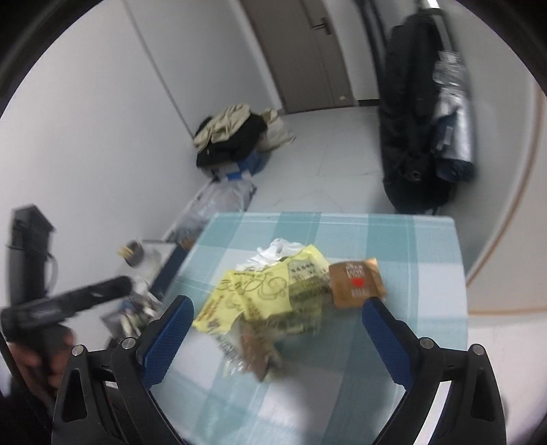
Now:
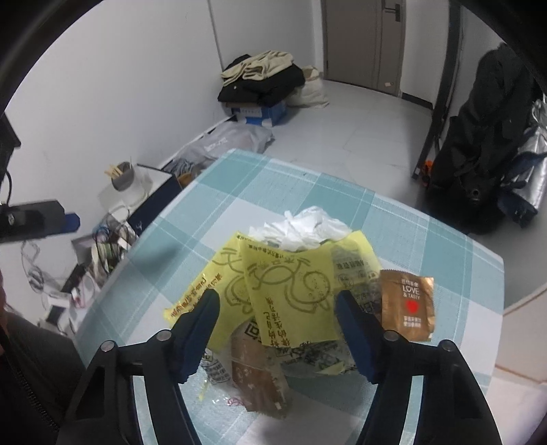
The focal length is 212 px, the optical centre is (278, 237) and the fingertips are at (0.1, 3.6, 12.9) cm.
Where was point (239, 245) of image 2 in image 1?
[230, 276]
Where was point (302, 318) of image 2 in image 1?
[268, 303]
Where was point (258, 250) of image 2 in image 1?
[240, 274]
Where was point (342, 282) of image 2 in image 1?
[295, 279]
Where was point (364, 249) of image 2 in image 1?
[315, 255]
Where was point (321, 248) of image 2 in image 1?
[281, 263]
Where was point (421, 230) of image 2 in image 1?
[362, 226]
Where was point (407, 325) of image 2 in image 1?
[355, 295]
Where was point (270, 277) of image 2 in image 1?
[249, 287]
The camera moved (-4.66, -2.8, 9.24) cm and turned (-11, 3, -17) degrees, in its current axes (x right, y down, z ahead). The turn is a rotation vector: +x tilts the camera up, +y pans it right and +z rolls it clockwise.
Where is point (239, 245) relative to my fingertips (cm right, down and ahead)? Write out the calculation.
Match in image 1: (230, 276)
Lens distortion: small
With the camera's turn undone = (230, 276) rotated by (11, -3, 17) degrees = (215, 218)
Disparity in y = 218 − 245 = -27 px
Pixels from centre = 218 − 237 = -19 px
Depth = (focal length × move down − pixels from centre × move ahead) ÷ disparity = (212 × (-2.8) − (-19) × 9.24) ÷ (-27) = (-593.6 − (-175.56)) ÷ (-27) = -418.04 ÷ (-27) = 15.5 cm
Right of the camera = (x − centre x) × depth ÷ focal length = (239 − 278) × 15.5 ÷ 212 = -2.9 cm
Down from the camera = (y − centre y) × depth ÷ focal length = (245 − 237) × 15.5 ÷ 212 = 0.6 cm
From the fingertips = (right, down, depth) − fingertips = (-2.9, 0.6, 15.5) − (0.1, 3.6, 12.9) = (-3.0, -3.0, 2.6) cm
Is that point where the fingertips would close? no
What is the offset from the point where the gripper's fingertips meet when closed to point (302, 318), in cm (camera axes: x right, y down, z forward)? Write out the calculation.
Match in image 1: (268, 303)
Lens distortion: small
With the camera's turn undone = (268, 303) rotated by (11, -3, 17) degrees = (245, 254)
Disparity in y = 254 − 318 = -64 px
Pixels from centre = 254 − 237 = 17 px
Depth = (focal length × move down − pixels from centre × move ahead) ÷ disparity = (212 × (-2.8) − 17 × 9.24) ÷ (-64) = (-593.6 − 157.08) ÷ (-64) = -750.68 ÷ (-64) = 11.7 cm
Right of the camera ≈ 1.4 cm
Down from the camera ≈ 4.8 cm
From the fingertips = (right, down, depth) − fingertips = (1.4, 4.8, 11.7) − (0.1, 3.6, 12.9) = (1.3, 1.2, -1.2) cm
Is that point where the fingertips would close? yes
